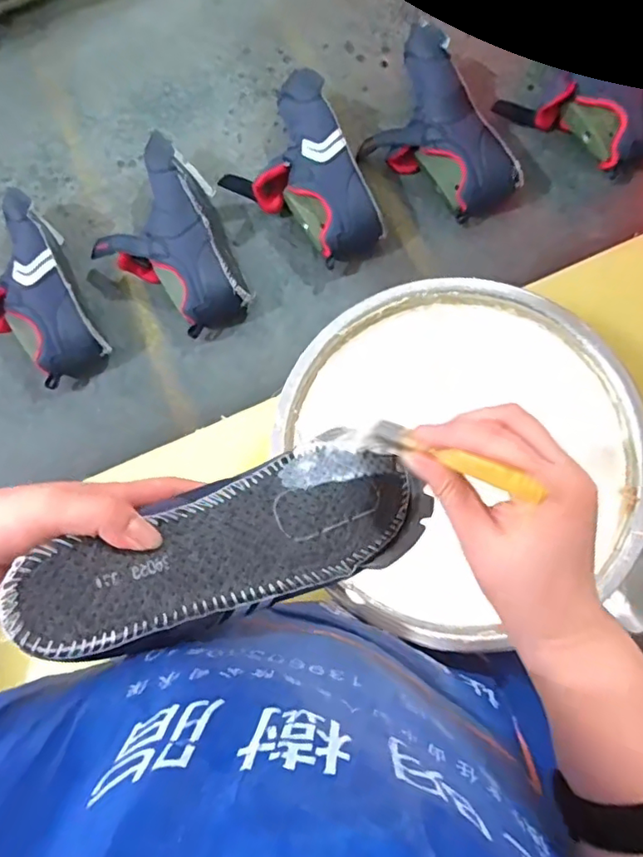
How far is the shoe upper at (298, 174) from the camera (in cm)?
71.3
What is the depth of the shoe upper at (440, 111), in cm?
72.3
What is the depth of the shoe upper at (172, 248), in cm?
70.1
